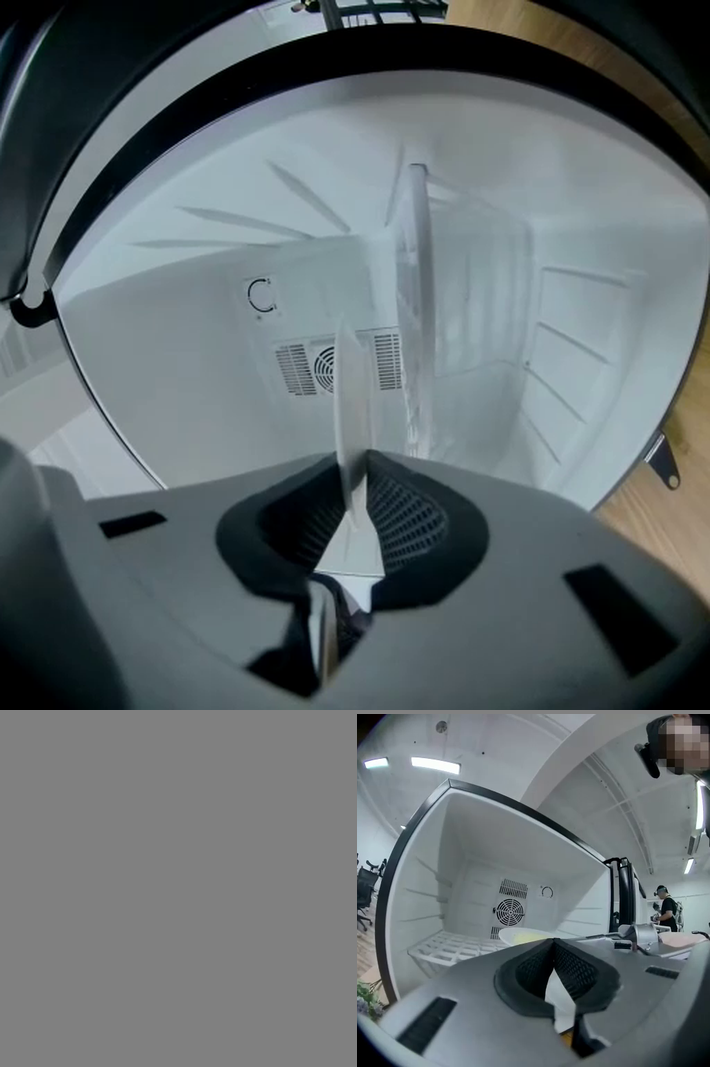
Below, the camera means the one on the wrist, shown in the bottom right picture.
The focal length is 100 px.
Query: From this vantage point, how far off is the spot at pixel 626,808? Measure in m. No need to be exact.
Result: 1.3
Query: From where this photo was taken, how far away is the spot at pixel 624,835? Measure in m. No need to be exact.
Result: 1.9
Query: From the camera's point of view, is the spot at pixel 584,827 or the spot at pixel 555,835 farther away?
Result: spot at pixel 584,827
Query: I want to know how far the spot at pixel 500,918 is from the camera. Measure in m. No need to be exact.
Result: 0.3
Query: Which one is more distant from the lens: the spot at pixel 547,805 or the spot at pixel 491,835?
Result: spot at pixel 547,805
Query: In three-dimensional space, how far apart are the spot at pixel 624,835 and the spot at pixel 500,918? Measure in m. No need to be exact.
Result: 3.3
